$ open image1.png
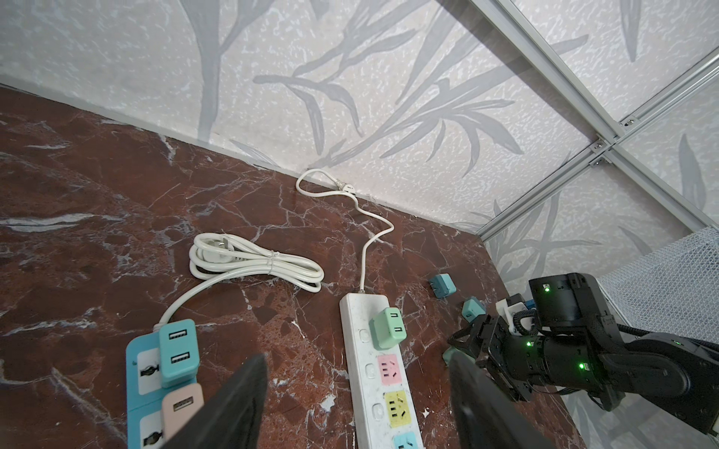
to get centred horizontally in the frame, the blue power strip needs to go right.
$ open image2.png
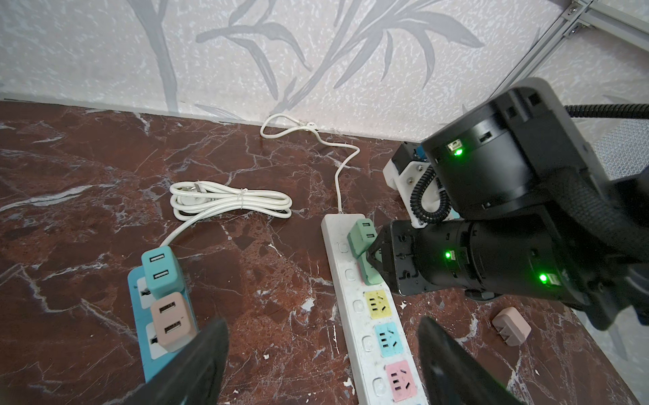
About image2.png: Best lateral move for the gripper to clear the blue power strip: right.
